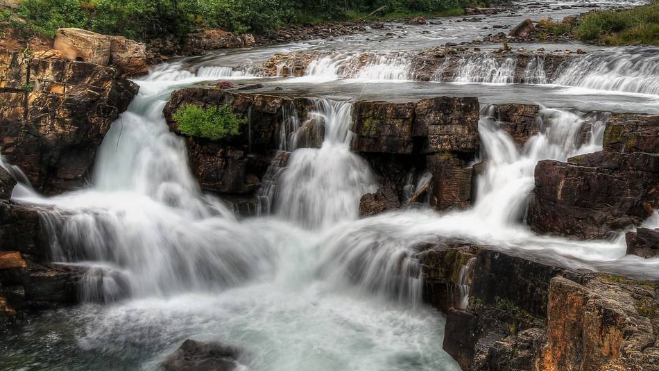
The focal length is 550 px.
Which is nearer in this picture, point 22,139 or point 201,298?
point 201,298

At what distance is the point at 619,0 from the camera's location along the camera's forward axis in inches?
2092

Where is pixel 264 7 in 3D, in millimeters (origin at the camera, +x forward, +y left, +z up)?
(32469, 3531, 10503)

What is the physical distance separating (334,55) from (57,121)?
1237 cm

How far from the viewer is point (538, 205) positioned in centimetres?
1078

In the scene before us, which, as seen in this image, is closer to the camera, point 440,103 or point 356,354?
point 356,354

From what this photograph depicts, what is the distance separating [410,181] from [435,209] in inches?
52.8

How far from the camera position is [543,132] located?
12.8 m

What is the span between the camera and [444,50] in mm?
24189

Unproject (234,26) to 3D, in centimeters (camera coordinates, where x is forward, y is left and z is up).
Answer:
(3046, 487, 871)

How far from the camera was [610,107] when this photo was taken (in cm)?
1429

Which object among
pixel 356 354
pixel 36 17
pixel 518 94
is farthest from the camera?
pixel 36 17

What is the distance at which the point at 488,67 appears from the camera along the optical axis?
68.2 feet

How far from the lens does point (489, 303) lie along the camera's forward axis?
8438mm

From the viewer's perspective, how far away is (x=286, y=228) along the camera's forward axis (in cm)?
1389

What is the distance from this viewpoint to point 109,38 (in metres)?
21.2

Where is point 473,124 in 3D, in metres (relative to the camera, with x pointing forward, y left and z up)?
(12.52, -3.48, 1.45)

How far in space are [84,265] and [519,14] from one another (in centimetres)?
4321

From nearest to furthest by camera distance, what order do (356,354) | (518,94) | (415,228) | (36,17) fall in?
(356,354) < (415,228) < (518,94) < (36,17)

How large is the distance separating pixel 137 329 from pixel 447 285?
18.8ft

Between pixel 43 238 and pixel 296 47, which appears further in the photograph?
pixel 296 47

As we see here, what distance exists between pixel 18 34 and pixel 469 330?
18.5 metres

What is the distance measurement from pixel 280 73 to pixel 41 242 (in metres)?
12.4
